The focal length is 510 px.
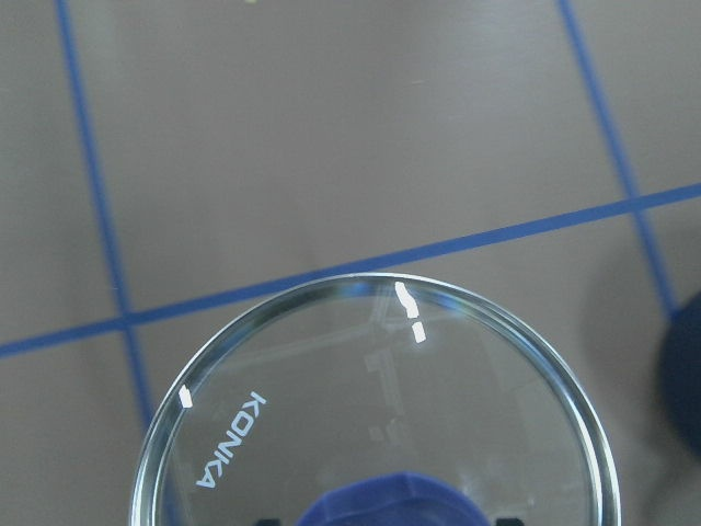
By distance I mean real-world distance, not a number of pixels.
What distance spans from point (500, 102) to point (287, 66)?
0.167 m

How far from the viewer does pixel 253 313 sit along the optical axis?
0.226 meters

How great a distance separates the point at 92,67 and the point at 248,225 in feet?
0.603

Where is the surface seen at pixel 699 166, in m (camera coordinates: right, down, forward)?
(0.260, -0.074, 0.378)

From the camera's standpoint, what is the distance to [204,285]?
39.0 centimetres

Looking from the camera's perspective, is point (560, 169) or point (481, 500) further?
point (560, 169)

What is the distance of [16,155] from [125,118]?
0.094 m

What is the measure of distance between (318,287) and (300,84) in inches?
8.65

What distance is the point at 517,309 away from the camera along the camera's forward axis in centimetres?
37.4

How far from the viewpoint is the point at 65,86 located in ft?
1.345

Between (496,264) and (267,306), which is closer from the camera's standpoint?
(267,306)

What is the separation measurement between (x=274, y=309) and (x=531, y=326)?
22.1 centimetres

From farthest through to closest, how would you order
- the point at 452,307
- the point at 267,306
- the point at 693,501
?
the point at 693,501, the point at 452,307, the point at 267,306

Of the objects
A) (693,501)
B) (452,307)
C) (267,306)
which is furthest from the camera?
(693,501)

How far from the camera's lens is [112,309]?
1.288 feet

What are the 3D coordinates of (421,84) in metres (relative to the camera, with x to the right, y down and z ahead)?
(0.055, -0.139, 0.393)

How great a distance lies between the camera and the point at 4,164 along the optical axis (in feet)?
1.338

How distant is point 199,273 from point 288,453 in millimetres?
185

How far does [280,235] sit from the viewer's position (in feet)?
1.276

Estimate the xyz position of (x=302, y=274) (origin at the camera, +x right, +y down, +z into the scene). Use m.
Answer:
(-0.036, 0.007, 0.385)

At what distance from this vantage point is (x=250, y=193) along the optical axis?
39.3 cm

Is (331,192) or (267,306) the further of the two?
(331,192)

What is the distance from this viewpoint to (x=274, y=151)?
0.395 meters
